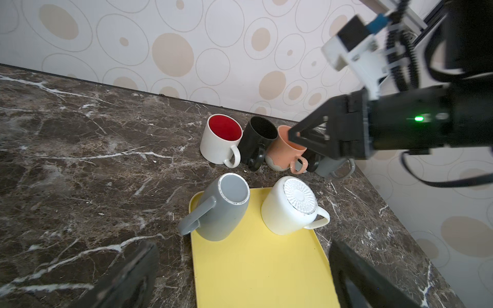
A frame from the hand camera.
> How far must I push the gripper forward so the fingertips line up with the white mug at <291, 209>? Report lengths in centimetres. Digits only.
16.7
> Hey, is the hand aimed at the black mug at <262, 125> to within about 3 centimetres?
No
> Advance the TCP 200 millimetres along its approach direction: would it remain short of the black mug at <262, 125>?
Yes
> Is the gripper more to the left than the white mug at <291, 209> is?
Yes
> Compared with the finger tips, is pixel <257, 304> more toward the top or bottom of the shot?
Bottom
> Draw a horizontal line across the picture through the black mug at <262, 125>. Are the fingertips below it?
Yes
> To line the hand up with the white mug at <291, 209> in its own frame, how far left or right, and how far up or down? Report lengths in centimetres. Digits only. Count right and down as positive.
8.6, 12.7
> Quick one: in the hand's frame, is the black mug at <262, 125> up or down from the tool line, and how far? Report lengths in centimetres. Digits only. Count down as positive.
5.4
